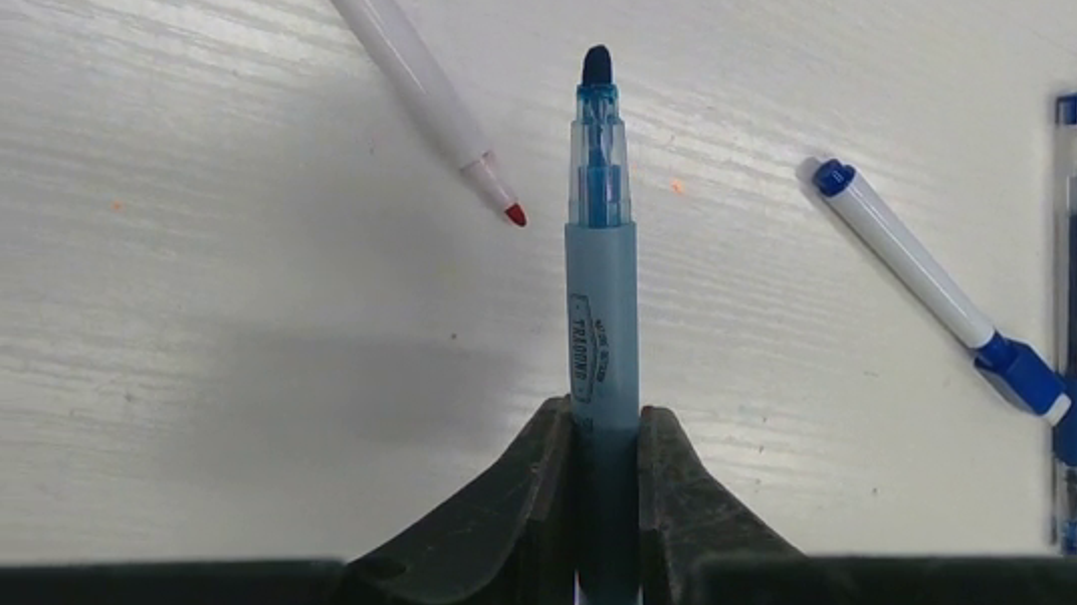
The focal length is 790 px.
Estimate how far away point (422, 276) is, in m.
0.168
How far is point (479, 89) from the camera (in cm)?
16.3
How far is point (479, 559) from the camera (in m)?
0.077
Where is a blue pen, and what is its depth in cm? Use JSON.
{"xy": [599, 230], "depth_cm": 11.6}
